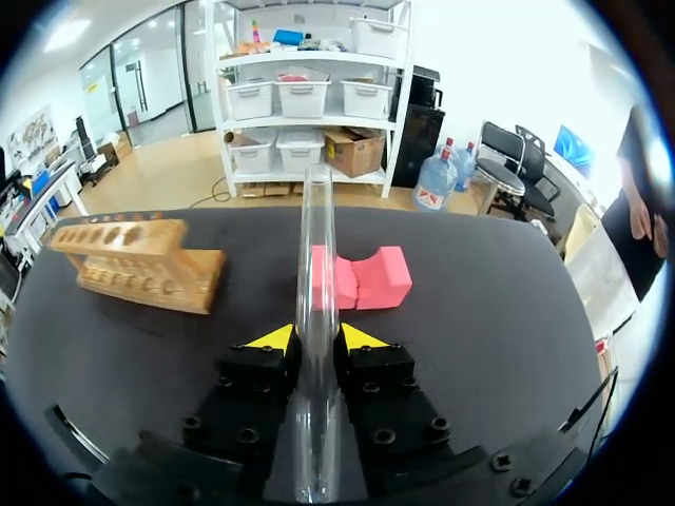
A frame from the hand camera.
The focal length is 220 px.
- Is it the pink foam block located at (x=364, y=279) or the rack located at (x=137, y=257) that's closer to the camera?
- The rack.
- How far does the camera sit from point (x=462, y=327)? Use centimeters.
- 17.8 centimeters.
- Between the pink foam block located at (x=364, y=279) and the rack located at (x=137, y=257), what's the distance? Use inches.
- 7.2 inches.
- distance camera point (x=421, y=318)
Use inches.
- 7.3 inches.
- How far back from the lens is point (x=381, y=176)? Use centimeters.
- 153.2 centimeters.
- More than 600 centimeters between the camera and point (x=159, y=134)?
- No.
